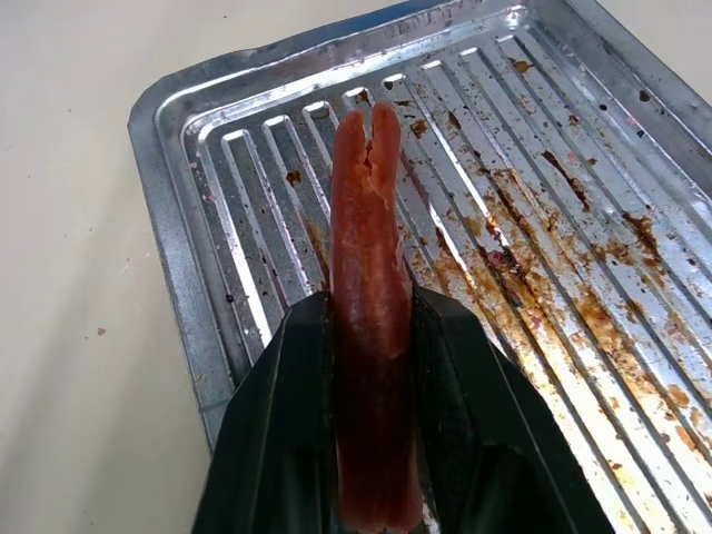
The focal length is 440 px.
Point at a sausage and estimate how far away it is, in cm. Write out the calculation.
Position in the image: (372, 292)
Endpoints: (334, 320), (409, 316)
Size in pixels = √((409 - 334)² + (320 - 316)²) = 75 px
True size ≈ 1.5 cm
Depth = focal length · true size / size in pixels = 440 · 1.5 / 75 = 8.8 cm
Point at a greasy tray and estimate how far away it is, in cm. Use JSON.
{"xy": [554, 184], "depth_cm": 11.4}
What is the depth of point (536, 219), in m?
0.11
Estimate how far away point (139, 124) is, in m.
0.12
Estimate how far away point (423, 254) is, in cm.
10.9
